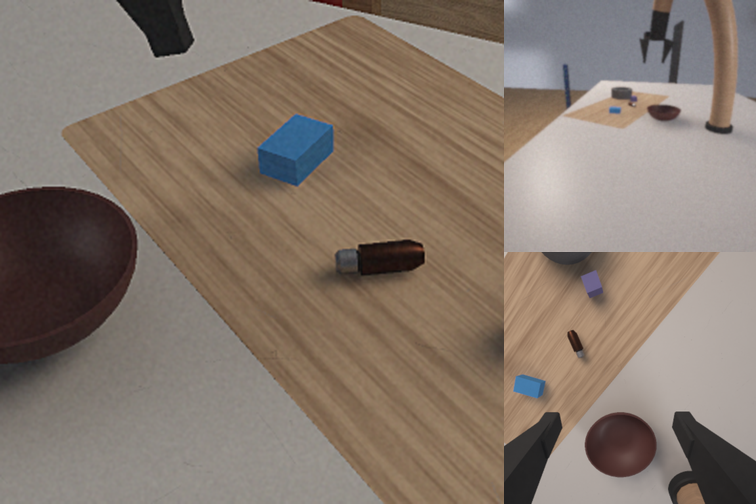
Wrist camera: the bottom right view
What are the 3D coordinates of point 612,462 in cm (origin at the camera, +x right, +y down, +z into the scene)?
(-3.8, 17.1, 30.8)

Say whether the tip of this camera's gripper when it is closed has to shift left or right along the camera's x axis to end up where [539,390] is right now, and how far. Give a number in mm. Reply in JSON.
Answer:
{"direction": "left", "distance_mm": 160}

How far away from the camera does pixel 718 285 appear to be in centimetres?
28.2

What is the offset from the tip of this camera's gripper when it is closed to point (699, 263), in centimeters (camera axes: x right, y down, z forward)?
(12.4, -21.9, 17.4)

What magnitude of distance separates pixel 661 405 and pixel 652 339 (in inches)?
5.12

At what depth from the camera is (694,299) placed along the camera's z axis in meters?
0.282

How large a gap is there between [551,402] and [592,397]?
84 millimetres

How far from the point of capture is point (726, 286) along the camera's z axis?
0.283 metres

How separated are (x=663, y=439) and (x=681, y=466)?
7.7 centimetres

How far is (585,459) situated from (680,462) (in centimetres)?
20.6

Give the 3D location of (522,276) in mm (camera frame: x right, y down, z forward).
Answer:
(-186, -175, 246)

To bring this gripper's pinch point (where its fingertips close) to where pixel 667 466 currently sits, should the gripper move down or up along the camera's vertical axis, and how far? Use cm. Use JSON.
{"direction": "down", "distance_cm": 16.7}

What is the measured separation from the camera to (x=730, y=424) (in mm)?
337

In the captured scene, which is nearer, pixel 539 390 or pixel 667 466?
pixel 539 390

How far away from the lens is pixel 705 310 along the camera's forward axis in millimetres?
288

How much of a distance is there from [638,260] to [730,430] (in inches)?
14.52

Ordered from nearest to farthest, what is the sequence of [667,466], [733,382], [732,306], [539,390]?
[539,390] < [732,306] < [733,382] < [667,466]

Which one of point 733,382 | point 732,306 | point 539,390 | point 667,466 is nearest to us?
point 539,390

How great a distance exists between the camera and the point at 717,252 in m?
0.271

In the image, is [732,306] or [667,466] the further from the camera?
[667,466]

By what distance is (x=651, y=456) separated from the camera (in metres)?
0.292

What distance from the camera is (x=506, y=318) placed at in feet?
0.839

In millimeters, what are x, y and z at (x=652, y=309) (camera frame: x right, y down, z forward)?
(37, -122, 278)

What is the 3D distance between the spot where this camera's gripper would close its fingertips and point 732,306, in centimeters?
30.9

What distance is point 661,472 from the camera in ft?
1.136

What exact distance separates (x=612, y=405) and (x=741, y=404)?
25.7cm

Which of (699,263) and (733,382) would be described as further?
(733,382)
